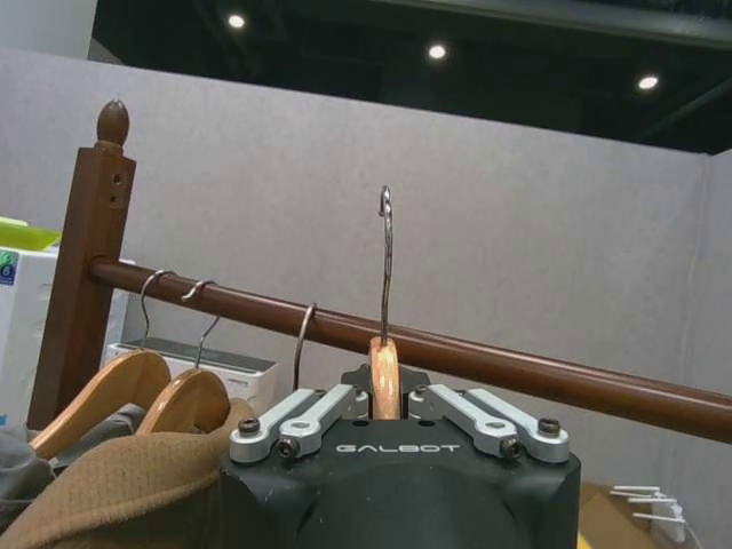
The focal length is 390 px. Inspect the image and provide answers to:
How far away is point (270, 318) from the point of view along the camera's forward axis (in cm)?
34.7

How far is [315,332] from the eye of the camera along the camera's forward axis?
33.3 centimetres
